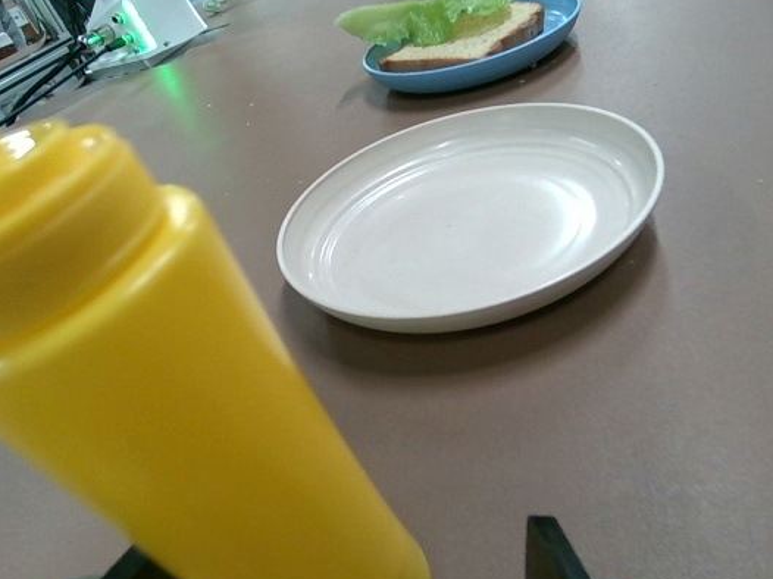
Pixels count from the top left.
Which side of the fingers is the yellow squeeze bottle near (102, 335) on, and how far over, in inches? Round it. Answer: Left: 1 in.
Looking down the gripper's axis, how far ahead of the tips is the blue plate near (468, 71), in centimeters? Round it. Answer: 30 cm.
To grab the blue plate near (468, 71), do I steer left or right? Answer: Right.
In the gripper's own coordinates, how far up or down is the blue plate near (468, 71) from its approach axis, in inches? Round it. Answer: Up: 9 in.
